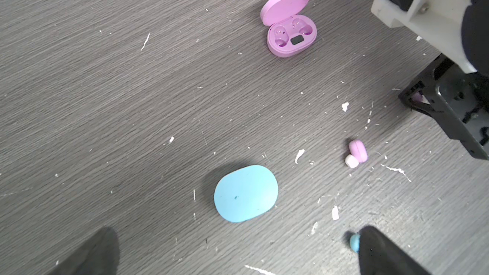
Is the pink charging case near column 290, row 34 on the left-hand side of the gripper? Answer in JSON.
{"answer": false}
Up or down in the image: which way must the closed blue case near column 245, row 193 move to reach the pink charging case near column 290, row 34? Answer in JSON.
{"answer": "up"}
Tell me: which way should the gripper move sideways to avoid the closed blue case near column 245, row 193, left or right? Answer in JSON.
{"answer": "left"}
